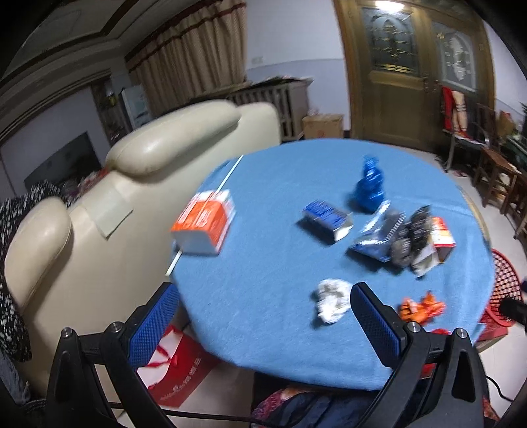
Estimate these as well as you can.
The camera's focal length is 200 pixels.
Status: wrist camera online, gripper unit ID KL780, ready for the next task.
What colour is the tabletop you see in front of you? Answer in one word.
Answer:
Blue
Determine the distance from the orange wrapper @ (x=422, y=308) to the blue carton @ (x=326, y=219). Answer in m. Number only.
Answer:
0.229
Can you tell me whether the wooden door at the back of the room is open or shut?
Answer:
The wooden door is shut.
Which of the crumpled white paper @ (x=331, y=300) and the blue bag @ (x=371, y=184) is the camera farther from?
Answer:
blue bag
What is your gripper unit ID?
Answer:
My gripper unit ID is KL780.
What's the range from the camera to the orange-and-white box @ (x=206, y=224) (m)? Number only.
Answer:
0.348
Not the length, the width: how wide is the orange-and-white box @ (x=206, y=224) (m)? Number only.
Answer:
0.101
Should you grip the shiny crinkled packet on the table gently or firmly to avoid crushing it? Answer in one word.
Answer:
Gently
